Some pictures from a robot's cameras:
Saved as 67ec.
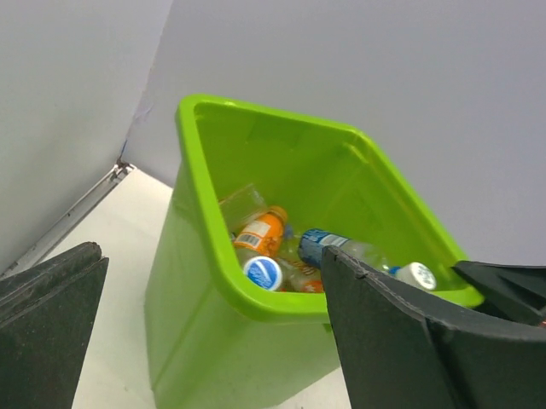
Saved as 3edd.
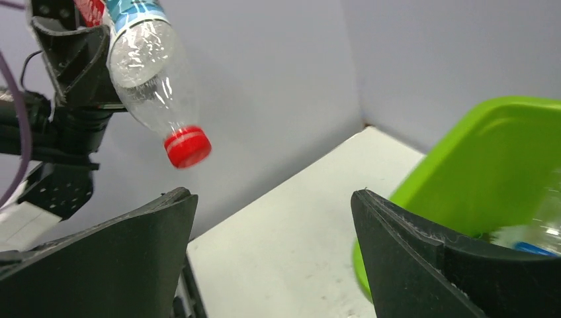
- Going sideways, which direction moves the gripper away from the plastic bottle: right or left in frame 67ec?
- Left.
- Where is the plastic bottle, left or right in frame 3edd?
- Left.
